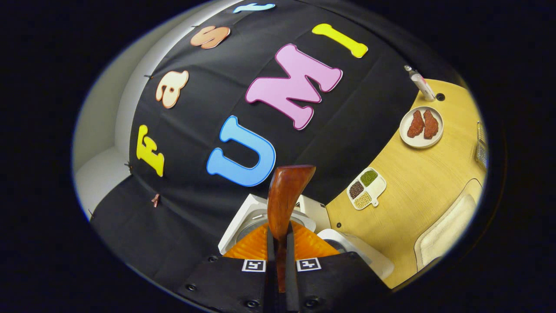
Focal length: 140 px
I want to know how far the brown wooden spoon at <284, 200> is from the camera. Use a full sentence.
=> The brown wooden spoon at <284, 200> sits 0.098 meters from the camera.
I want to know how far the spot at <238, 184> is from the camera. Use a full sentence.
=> The spot at <238, 184> sits 0.643 meters from the camera.
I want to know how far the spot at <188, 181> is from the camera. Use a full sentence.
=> The spot at <188, 181> sits 0.623 meters from the camera.
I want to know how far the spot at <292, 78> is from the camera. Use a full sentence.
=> The spot at <292, 78> sits 0.466 meters from the camera.
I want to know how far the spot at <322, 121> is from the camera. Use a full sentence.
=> The spot at <322, 121> sits 0.529 meters from the camera.
